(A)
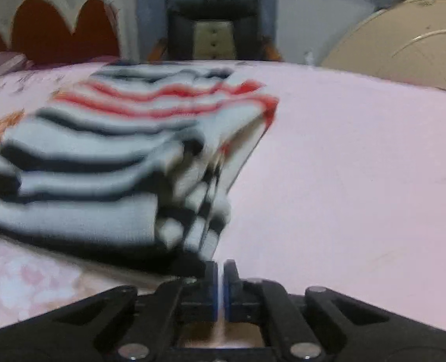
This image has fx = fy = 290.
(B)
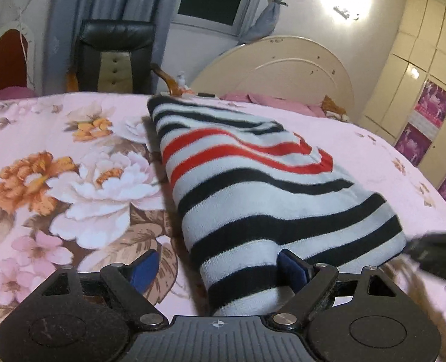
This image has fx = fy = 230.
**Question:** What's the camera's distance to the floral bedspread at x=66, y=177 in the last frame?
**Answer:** 18.9 cm

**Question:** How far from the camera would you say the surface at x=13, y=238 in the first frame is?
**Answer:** 15.7 cm

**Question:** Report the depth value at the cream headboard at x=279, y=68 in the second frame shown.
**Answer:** 160.7 cm

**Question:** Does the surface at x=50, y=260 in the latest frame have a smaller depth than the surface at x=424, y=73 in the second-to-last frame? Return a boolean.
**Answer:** true

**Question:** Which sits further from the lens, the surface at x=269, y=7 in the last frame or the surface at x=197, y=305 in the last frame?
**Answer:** the surface at x=269, y=7 in the last frame

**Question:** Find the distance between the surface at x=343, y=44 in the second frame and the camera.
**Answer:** 162.5 cm

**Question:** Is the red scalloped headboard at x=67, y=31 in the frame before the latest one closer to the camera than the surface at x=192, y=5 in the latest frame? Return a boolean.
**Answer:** false

